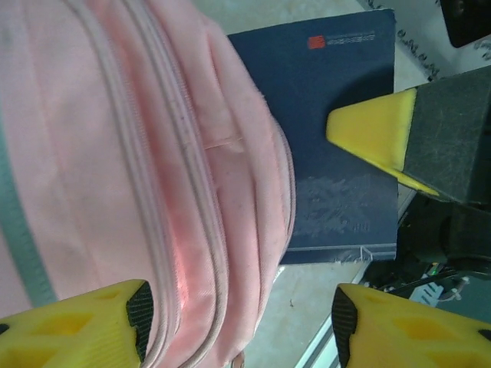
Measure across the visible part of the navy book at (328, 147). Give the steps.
Actual size: about 12.6 cm
Opposite edges: (310, 20), (345, 260)
Apparent size = sqrt((345 - 310)^2 + (260 - 20)^2) = 243 px
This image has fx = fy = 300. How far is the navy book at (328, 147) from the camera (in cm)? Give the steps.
Distance from the camera = focal length * actual size / apparent size = 300 * 12.6 / 243 = 15.6 cm
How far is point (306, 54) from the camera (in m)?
0.147
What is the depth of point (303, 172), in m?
0.158
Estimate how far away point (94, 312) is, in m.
0.070
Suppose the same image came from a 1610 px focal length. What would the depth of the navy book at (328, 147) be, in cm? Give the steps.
Distance from the camera = focal length * actual size / apparent size = 1610 * 12.6 / 243 = 83.5 cm
